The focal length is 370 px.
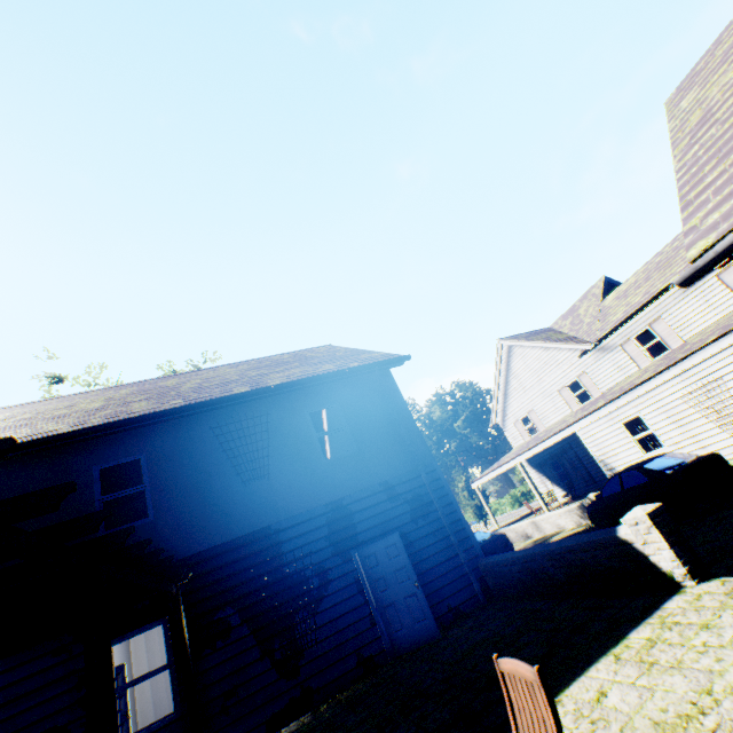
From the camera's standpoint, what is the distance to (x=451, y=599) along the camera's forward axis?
871 centimetres

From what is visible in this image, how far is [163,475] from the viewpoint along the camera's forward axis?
858 centimetres

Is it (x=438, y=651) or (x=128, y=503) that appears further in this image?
(x=128, y=503)

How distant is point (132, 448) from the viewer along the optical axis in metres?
8.73

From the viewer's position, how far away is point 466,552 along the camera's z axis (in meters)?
9.39

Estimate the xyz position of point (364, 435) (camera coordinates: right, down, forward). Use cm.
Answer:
(-5, 197, 1045)

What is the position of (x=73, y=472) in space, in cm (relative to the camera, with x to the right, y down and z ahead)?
(-652, 236, 816)

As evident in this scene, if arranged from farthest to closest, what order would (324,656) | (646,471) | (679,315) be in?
(679,315) → (646,471) → (324,656)

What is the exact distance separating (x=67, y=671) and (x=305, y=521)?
4.79 m

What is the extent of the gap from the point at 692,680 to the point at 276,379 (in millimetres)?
9859

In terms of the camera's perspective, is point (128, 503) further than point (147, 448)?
Yes

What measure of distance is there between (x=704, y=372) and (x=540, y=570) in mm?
10317

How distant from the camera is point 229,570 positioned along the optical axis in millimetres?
7906

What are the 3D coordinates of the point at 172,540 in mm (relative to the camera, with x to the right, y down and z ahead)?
(-4211, 3763, 7949)

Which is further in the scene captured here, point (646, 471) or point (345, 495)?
point (646, 471)

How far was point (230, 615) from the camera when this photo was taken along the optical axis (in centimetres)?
750

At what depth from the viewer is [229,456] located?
9.20 metres

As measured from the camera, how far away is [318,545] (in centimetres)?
861

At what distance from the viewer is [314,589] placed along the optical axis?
8.12 meters

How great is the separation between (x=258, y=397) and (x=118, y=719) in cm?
660

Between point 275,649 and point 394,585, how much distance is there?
273 centimetres

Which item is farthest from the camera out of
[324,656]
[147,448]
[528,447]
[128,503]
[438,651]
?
[528,447]

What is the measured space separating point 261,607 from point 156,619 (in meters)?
1.99
